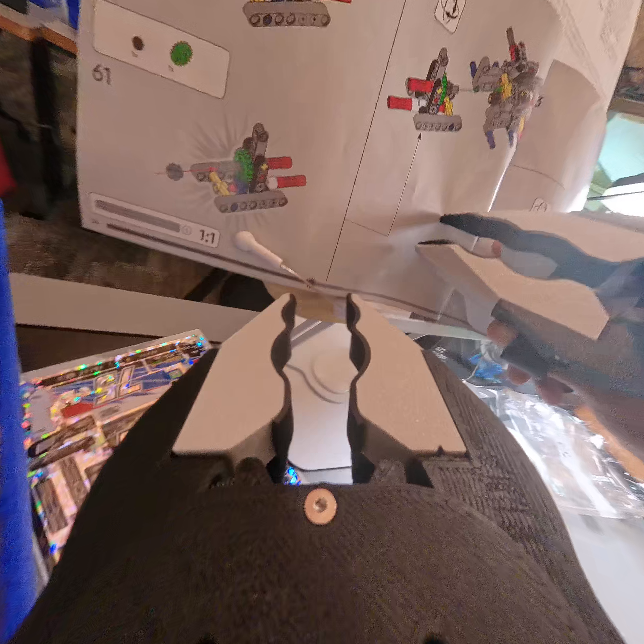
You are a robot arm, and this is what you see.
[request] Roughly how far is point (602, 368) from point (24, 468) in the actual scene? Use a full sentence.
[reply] The actual distance between point (602, 368) and point (24, 468) is close to 24.3 centimetres.
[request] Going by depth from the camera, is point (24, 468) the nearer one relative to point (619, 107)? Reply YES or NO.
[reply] YES.
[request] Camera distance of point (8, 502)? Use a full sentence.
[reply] Point (8, 502) sits 10.4 centimetres from the camera.
